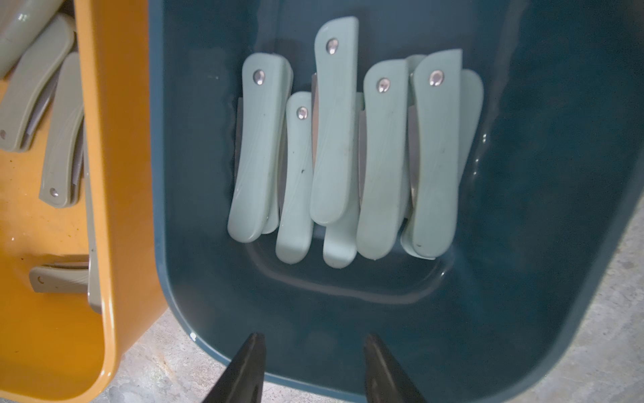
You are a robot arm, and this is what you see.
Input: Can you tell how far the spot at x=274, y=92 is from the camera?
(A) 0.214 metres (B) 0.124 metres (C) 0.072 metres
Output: (B) 0.124 metres
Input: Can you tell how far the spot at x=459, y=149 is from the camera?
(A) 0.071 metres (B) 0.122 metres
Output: (B) 0.122 metres
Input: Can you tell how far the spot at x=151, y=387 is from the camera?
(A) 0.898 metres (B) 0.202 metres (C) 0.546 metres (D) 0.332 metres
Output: (B) 0.202 metres
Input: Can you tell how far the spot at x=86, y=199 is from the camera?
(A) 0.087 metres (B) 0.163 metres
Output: (B) 0.163 metres
